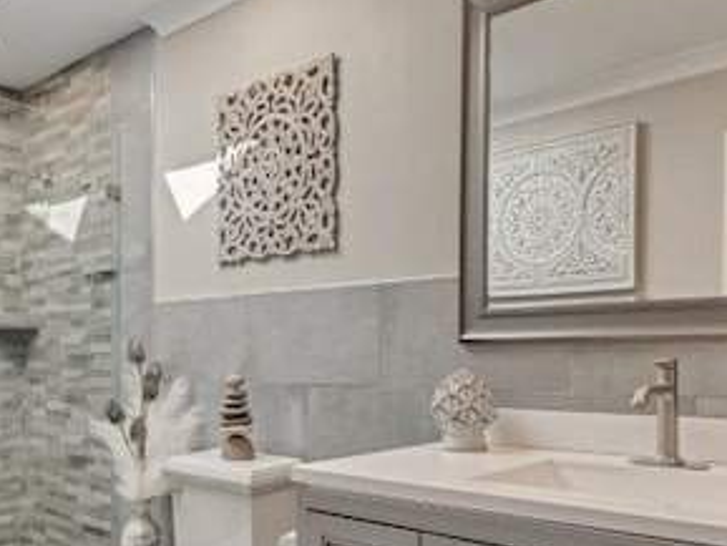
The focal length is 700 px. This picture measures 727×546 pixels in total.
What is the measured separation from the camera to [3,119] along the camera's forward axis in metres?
3.70

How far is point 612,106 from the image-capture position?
5.33 ft

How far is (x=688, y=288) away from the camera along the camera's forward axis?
1438 millimetres

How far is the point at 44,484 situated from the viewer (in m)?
3.41

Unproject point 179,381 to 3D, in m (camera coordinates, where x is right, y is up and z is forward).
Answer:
(-0.68, -0.42, 2.69)

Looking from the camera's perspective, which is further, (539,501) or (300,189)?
(300,189)

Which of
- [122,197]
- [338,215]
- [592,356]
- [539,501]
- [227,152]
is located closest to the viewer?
[539,501]

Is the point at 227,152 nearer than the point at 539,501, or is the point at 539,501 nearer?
the point at 539,501

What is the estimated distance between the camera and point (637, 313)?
1506mm

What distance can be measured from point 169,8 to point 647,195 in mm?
2052

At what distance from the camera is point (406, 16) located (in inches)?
82.0

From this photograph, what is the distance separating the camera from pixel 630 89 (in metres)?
1.60

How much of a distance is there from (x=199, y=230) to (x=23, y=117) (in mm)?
1570

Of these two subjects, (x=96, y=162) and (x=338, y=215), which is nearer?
(x=338, y=215)

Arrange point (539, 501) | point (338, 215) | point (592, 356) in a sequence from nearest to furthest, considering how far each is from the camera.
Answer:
point (539, 501) < point (592, 356) < point (338, 215)

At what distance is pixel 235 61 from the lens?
2637 mm

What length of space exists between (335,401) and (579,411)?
0.82m

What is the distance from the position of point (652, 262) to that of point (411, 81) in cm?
90

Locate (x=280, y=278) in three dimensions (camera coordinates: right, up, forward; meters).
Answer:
(-0.27, -0.03, 2.39)

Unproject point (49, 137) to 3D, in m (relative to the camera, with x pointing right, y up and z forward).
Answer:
(-1.47, 0.62, 3.59)

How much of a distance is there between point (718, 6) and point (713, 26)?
41 millimetres

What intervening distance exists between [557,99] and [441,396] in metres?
0.78

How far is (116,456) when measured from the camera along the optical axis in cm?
256
